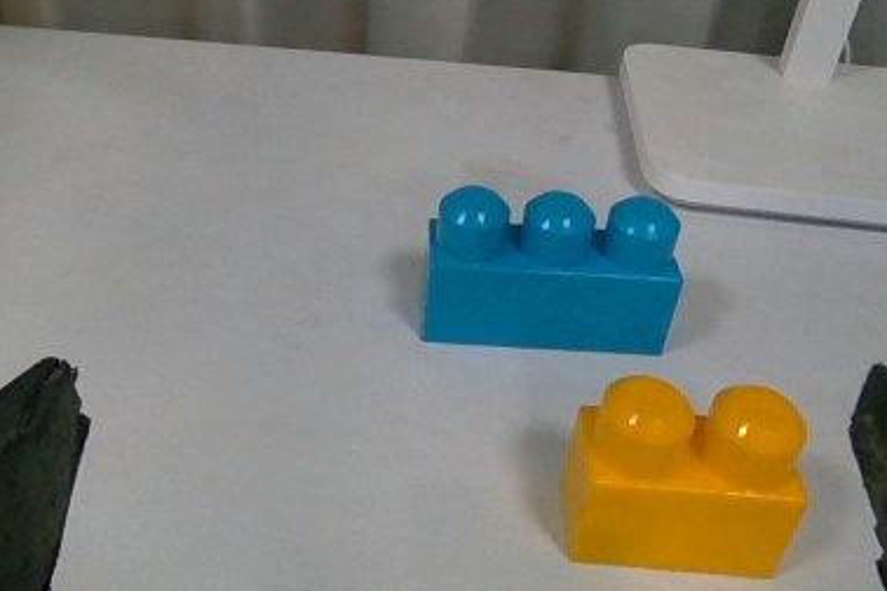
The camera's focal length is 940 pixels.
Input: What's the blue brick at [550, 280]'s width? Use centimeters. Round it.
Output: 6 cm.
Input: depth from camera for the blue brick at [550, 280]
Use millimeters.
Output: 351 mm.
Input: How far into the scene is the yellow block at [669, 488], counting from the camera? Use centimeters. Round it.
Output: 27 cm.
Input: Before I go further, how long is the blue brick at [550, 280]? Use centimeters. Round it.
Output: 10 cm.
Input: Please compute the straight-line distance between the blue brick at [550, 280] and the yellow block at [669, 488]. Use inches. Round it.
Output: 4 in.
